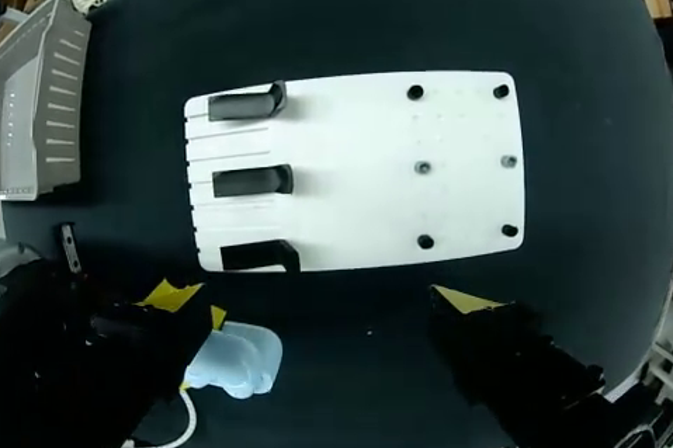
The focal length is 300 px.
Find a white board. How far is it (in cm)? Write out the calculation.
Pixel: (351, 136)
Edge pixels: (348, 76), (363, 268)
Size in pixels = √((363 − 348)² + (268 − 76)²) = 193 px
Real size ≈ 15.9 cm
Distance from the camera = focal length × real size / size in pixels = 300 × 15.9 / 193 = 24.7 cm
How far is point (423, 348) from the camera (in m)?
0.25
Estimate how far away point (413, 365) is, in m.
0.25
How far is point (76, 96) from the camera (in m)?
0.26
